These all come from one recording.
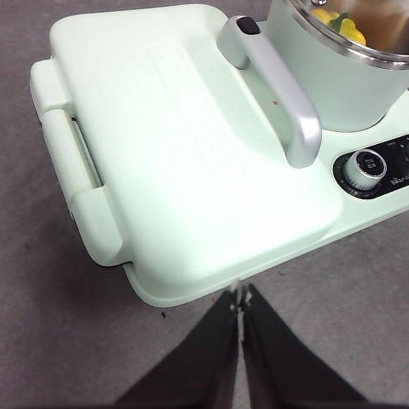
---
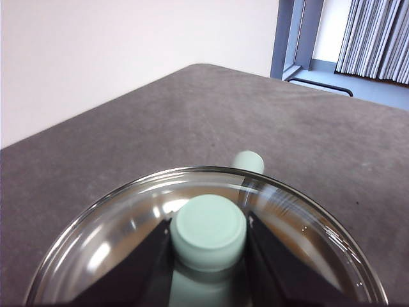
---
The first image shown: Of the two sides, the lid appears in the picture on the right.
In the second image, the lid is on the left.
